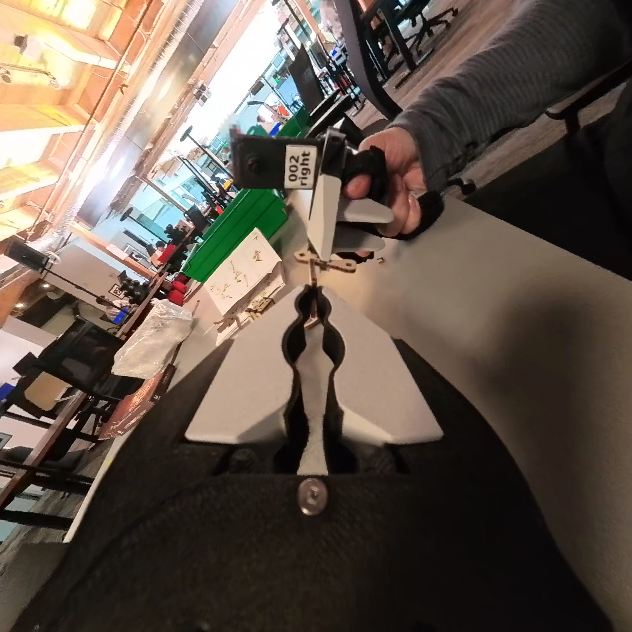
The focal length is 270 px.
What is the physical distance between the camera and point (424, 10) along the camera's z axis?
4772 mm

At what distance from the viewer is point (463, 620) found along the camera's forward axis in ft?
0.123

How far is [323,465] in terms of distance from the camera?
0.178 meters

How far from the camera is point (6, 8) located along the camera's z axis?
2.819 meters

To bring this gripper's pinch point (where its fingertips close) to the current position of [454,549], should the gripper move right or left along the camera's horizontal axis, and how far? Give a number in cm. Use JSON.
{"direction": "right", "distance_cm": 2.3}

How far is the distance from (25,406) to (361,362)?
9.569ft

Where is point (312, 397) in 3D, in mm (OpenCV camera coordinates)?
(-3, 69, 223)

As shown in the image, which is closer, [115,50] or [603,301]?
[603,301]

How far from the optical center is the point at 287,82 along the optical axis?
4999 millimetres

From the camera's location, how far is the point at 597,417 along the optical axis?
0.341ft

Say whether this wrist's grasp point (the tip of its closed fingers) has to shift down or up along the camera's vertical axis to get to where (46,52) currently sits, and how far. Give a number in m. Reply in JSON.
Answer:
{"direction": "up", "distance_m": 3.562}

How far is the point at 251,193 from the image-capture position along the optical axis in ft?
1.861

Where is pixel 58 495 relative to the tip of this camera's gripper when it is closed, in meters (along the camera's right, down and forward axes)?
(-3.501, 2.455, 3.451)

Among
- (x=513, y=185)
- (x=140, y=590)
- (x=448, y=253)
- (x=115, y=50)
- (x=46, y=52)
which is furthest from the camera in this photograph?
(x=115, y=50)

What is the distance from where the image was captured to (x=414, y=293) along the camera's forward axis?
20.9 cm

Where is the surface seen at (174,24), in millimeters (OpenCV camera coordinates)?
(-2242, -4638, 4214)

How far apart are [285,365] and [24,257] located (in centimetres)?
394.8

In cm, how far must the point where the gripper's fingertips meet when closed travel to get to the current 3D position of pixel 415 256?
12.5

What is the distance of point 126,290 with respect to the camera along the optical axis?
3.216 metres

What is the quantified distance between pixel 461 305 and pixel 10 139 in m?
6.875

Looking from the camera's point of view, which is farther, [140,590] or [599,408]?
[599,408]

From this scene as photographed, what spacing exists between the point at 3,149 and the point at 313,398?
22.613ft

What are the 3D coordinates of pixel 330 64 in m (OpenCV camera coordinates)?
(0.246, -4.133, 4.355)

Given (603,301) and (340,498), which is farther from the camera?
(603,301)

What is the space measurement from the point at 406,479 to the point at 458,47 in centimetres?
411.4

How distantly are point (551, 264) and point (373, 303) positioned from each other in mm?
121

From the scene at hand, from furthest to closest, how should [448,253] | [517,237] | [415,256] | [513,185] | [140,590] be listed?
[513,185]
[415,256]
[448,253]
[517,237]
[140,590]
